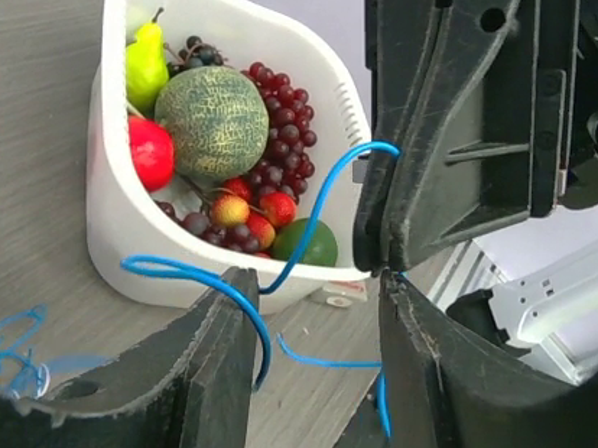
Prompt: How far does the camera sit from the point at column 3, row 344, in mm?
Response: 442 millimetres, roughly.

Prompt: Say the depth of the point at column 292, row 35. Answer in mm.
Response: Maybe 665 millimetres.

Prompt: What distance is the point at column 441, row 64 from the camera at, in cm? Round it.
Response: About 16 centimetres.

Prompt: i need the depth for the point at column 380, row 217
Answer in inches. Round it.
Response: The point at column 380, row 217 sits about 6 inches away.

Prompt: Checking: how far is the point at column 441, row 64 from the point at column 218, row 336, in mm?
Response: Just about 105 millimetres.

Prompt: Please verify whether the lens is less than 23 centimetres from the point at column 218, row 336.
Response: Yes

